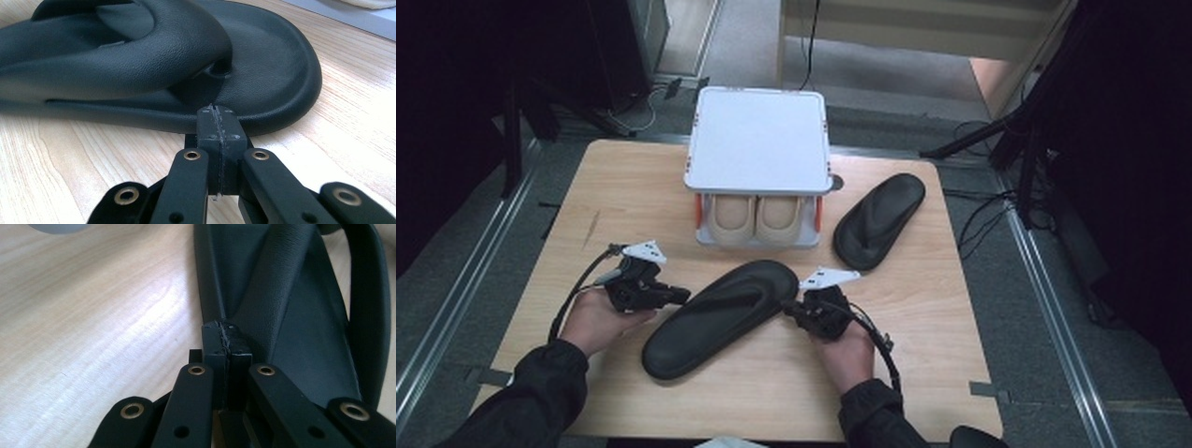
Which one is less deep in the scene, the flip-flop at (300, 317) or the spot at pixel (29, 271)? -> The spot at pixel (29, 271).
If you measured from the camera, would the spot at pixel (186, 242) or the spot at pixel (344, 264) be closer? -> The spot at pixel (186, 242).
How far back from the lens is the spot at pixel (277, 391)? -> 2.5 inches.
